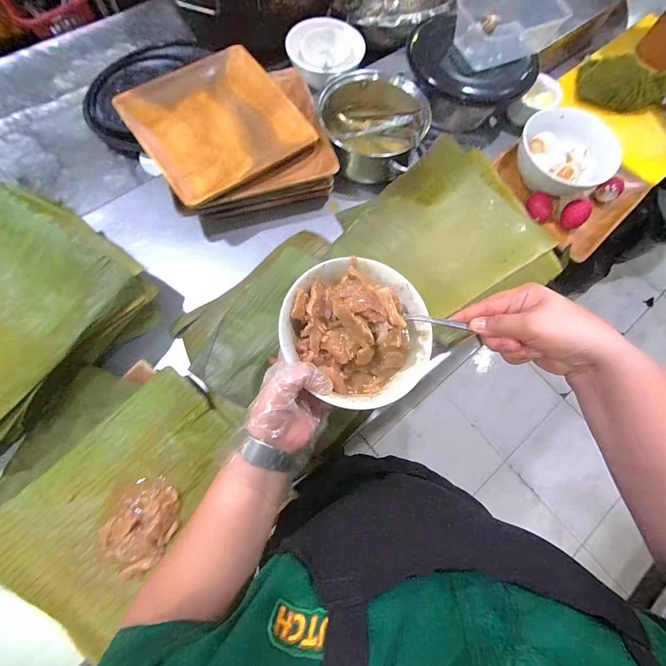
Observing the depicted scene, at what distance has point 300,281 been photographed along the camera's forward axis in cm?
34.5

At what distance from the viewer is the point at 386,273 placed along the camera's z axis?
14.57 inches

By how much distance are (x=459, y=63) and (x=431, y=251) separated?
0.373 metres

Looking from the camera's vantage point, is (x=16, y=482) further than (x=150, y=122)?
No

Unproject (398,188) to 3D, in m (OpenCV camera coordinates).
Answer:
(0.119, -0.264, 0.558)

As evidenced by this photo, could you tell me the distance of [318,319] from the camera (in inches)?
13.58

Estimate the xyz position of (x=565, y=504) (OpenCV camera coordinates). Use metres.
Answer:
(0.928, 0.685, 1.227)

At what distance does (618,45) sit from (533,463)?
1.370 metres

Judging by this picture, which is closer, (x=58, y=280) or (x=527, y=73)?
(x=58, y=280)

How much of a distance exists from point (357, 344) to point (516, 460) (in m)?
1.366

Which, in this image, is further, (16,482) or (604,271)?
(604,271)

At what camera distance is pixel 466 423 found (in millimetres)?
1390

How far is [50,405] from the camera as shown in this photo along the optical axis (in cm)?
41.9

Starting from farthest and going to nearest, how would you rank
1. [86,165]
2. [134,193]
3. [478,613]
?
1. [86,165]
2. [134,193]
3. [478,613]

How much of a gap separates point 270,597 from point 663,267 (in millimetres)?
2655

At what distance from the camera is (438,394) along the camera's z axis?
4.591 ft

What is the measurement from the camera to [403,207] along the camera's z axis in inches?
22.20

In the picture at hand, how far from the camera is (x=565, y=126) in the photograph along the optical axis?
596 millimetres

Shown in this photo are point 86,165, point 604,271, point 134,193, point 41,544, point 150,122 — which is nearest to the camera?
point 41,544

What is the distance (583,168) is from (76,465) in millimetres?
991

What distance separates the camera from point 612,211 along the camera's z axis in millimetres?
604

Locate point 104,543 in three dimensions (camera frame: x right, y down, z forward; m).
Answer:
(-0.299, 0.275, 0.401)

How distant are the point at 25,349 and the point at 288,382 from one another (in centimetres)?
36.8
